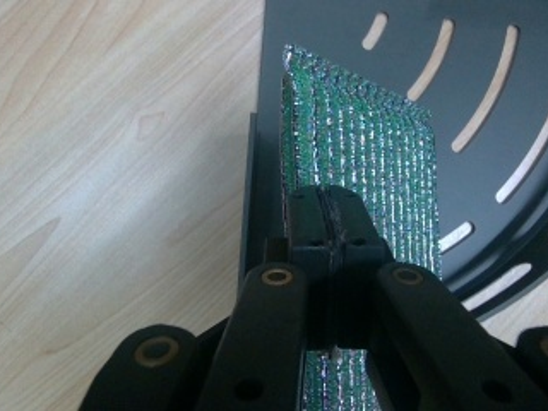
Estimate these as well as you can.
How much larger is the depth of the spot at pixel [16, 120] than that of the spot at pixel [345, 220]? around 12.6 centimeters
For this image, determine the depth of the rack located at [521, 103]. around 22.0 centimeters
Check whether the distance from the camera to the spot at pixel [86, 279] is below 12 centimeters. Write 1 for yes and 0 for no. 0
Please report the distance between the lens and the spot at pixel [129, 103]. around 21.8 centimeters
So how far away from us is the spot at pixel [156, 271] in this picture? around 21.5 centimeters
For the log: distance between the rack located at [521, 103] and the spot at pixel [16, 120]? around 29.9 centimeters
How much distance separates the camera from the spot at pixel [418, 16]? around 22.2 centimeters
